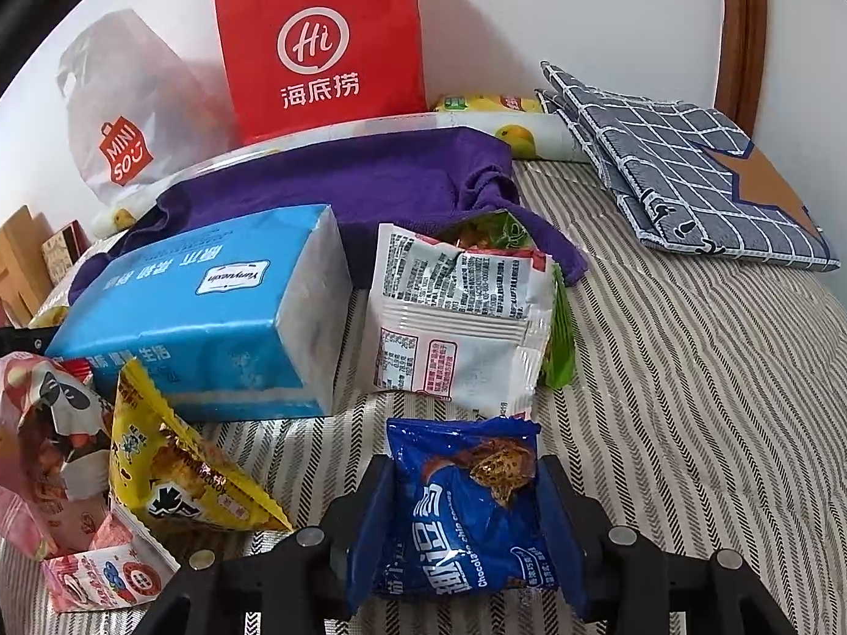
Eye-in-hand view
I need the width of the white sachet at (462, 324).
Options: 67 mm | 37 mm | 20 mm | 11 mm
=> 67 mm
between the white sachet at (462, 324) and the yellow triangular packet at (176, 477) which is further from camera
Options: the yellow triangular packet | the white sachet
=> the white sachet
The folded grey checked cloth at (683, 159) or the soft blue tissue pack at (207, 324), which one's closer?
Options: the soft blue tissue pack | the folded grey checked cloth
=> the soft blue tissue pack
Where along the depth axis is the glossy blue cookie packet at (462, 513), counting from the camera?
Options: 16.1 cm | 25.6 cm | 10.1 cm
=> 10.1 cm
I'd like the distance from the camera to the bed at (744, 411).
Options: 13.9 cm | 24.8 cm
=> 13.9 cm
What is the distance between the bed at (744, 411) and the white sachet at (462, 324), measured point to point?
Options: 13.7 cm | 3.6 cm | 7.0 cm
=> 13.7 cm
